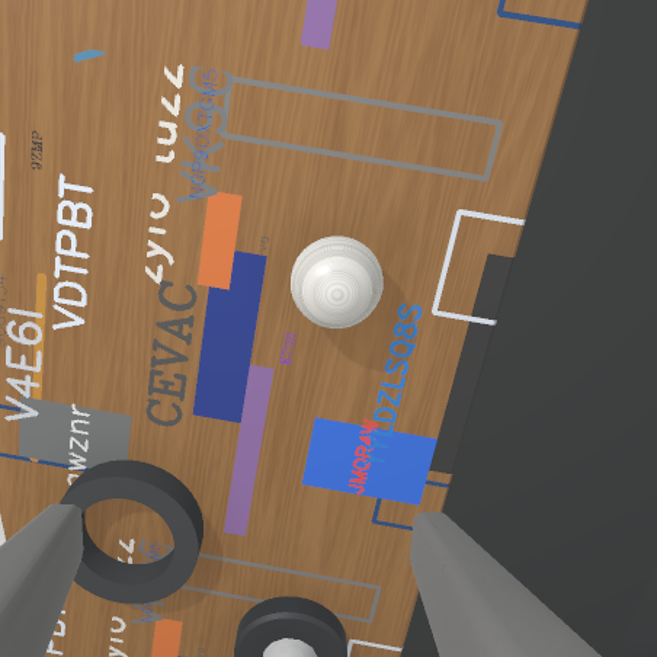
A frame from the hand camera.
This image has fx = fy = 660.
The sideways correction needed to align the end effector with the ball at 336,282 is 5cm right.
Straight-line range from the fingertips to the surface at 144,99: 32cm.
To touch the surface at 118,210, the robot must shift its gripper 9cm left, 5cm up and 30cm forward.
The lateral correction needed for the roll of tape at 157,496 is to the left.
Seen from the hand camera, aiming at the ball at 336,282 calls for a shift up.
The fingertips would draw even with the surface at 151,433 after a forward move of 30cm.
